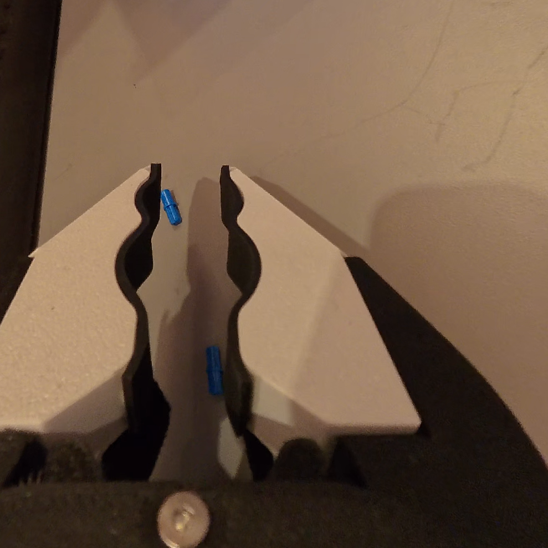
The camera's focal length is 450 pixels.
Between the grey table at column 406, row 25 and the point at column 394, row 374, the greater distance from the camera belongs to the grey table at column 406, row 25.
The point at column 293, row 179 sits 164 mm from the camera.
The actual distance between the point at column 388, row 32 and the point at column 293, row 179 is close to 62 mm.
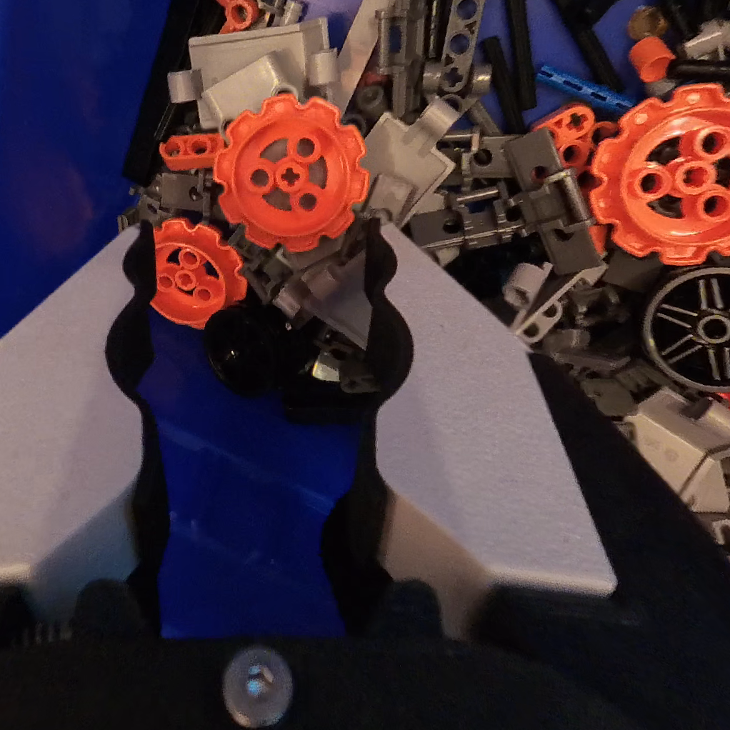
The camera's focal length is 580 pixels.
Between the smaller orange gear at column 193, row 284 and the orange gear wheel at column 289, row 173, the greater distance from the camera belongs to the smaller orange gear.
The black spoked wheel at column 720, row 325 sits 161 mm from the camera.
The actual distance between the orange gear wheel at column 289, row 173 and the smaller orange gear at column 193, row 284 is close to 54 mm.
